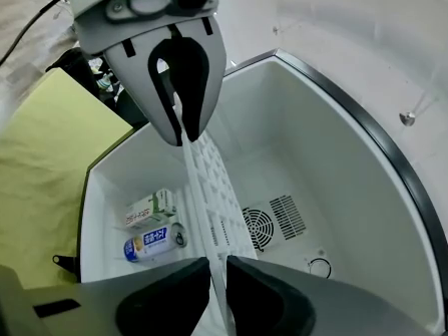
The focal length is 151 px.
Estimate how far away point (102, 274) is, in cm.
20.4
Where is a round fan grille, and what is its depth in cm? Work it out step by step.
Pixel: (257, 226)
Opposite edges: (254, 208), (267, 244)
Size in pixels = sqrt((267 - 254)^2 + (244 - 208)^2) = 38 px
Actual size ≈ 7.8 cm
Depth = focal length * actual size / size in pixels = 151 * 7.8 / 38 = 31.0 cm
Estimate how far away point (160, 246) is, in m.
0.240
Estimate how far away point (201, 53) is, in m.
0.103
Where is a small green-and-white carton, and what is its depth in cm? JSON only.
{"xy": [150, 208], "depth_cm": 28.8}
